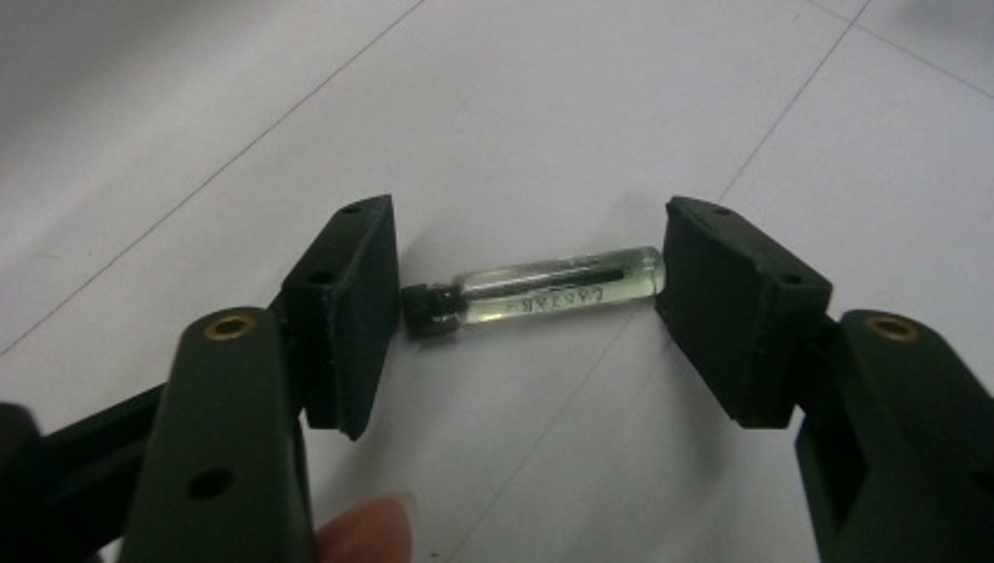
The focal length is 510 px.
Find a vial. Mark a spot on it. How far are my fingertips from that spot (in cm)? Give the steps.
Where the fingertips would meet: at (519, 259), depth ≈ 10.8 cm
Vial: at (540, 287), depth ≈ 10.1 cm
Ahead = object depth - fingertip depth = 10.1 - 10.8 = -0.7 cm
Right of the fingertips ≈ 0.4 cm
Down from the fingertips ≈ 0.6 cm
Total distance = sqrt(ahead^2 + right^2 + down^2) = sqrt((-0.7)^2 + 0.4^2 + 0.6^2) = 1.0 cm
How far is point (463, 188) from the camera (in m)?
0.117
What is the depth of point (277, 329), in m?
0.070
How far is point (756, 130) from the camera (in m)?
0.125
